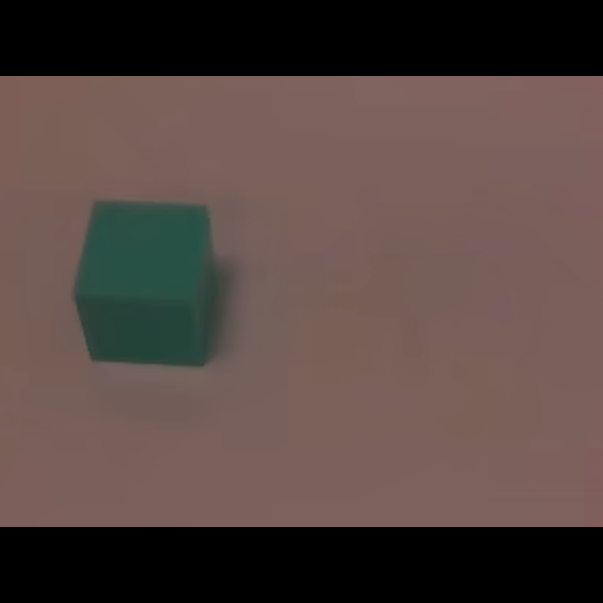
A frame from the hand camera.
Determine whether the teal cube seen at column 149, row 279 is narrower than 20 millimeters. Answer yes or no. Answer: No
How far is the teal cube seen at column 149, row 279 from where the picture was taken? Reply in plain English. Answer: 359 millimeters.
